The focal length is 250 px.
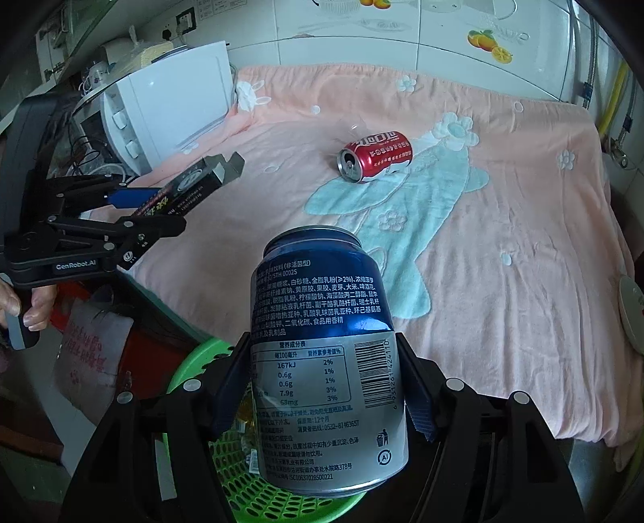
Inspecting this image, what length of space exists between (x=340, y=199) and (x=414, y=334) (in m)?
0.21

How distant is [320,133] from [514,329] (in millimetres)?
486

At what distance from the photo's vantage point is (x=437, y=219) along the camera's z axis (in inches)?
12.03

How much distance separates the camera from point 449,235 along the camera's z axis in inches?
11.30

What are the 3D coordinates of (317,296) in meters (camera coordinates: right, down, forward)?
(-0.001, 0.008, 0.091)

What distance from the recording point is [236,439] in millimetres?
351

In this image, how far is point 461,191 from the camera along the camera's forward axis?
0.34 metres

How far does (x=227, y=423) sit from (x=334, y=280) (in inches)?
2.64

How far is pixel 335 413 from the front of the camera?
76 millimetres

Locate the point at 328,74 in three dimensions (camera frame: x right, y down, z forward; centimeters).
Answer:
(1.5, -43.5, 41.2)

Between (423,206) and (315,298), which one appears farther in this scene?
(423,206)

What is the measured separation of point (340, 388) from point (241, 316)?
170 millimetres

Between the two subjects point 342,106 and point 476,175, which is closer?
point 476,175

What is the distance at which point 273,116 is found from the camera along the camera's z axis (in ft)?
1.71

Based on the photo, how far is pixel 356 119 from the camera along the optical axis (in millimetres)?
470

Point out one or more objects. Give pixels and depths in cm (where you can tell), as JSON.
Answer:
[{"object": "green basket", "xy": [242, 489]}, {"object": "red can", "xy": [376, 155], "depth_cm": 30.7}, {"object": "blue can", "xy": [324, 354], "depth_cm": 8.4}]

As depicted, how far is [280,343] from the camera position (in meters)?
0.09
